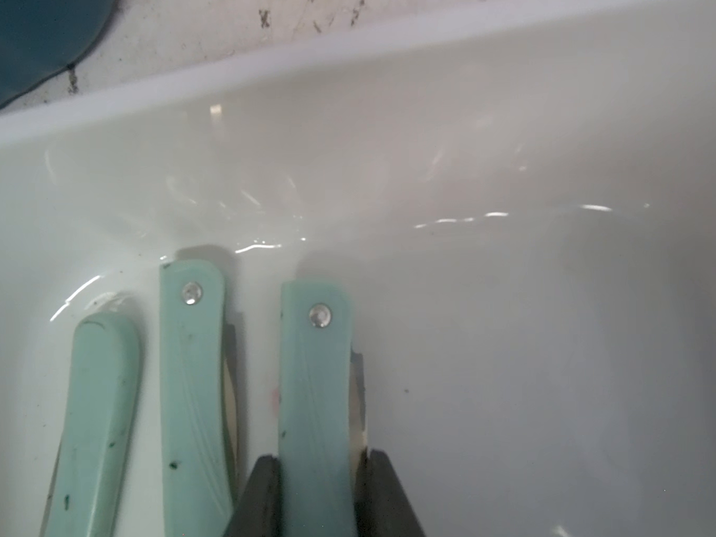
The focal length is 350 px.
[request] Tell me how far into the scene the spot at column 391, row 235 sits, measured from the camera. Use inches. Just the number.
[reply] 4.7
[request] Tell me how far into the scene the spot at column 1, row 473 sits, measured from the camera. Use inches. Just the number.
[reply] 4.3
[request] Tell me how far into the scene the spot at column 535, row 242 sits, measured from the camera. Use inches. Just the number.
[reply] 4.6
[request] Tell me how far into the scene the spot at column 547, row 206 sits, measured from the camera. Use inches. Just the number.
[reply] 4.6
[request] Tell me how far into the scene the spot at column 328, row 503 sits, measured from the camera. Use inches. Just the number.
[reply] 3.1
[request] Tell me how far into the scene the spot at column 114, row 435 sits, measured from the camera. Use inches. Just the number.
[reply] 4.1
